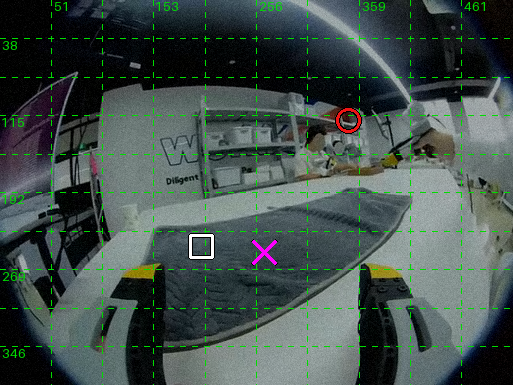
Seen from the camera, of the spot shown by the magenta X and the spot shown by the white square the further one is the spot shown by the white square.
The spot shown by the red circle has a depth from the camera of 15 feet.
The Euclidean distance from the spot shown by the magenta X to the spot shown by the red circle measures 19 feet.
